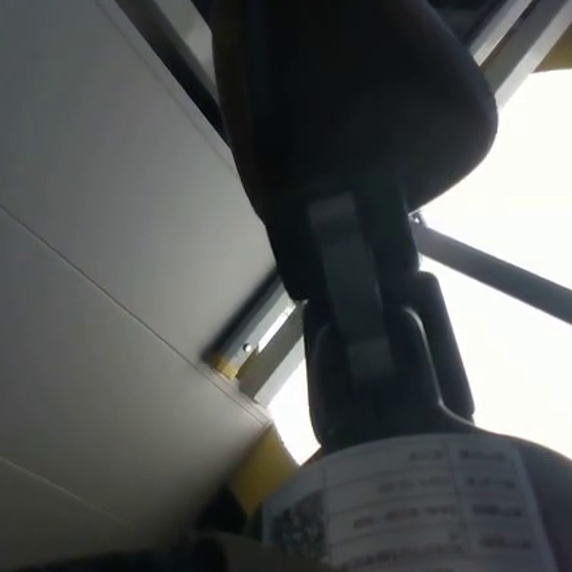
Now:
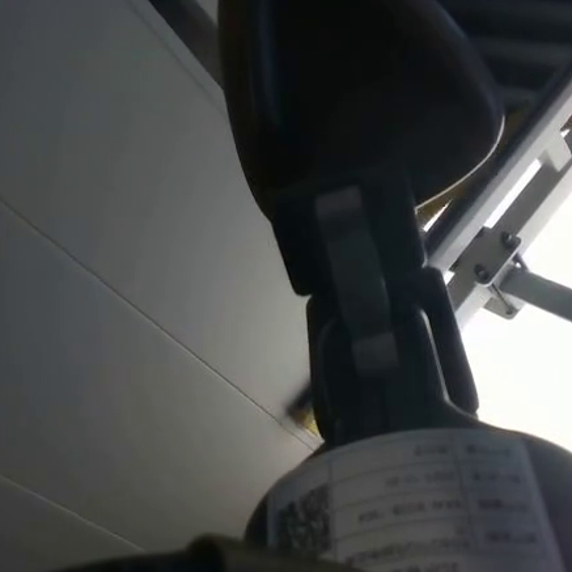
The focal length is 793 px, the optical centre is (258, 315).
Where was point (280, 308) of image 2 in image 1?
[198, 257]
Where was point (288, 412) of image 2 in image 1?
[203, 357]
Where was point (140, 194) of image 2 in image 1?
[64, 141]
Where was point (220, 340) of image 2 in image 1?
[140, 287]
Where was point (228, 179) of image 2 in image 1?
[150, 130]
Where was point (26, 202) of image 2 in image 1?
out of view
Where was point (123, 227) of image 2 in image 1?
[47, 173]
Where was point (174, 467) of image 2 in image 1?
[94, 410]
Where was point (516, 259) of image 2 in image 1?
[417, 214]
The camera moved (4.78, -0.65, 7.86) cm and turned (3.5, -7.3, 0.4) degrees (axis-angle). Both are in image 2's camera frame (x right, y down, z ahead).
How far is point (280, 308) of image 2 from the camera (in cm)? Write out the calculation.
Same point in image 1: (198, 257)
Lens distortion: small
With the camera's turn undone = (198, 257) rotated by (-3.5, 7.3, -0.4) degrees = (299, 306)
Shift in x = 299 − 280 = 19 px
Pixels from centre = 299 − 258 = 41 px
Depth = (focal length × move right − pixels from centre × move ahead) / shift = (793 × 4.78 − 41 × 7.86) / 19 = (3790.54 − 322.26) / 19 = 3468.28 / 19 = 182.5 cm
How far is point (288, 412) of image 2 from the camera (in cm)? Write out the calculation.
Same point in image 1: (203, 357)
Lens distortion: small
With the camera's turn undone = (203, 357) rotated by (-3.5, 7.3, -0.4) degrees = (305, 406)
Shift in x = 305 − 288 = 17 px
Pixels from centre = 305 − 258 = 47 px
Depth = (focal length × move right − pixels from centre × move ahead) / shift = (793 × 4.78 − 47 × 7.86) / 17 = (3790.54 − 369.42) / 17 = 3421.12 / 17 = 201.2 cm
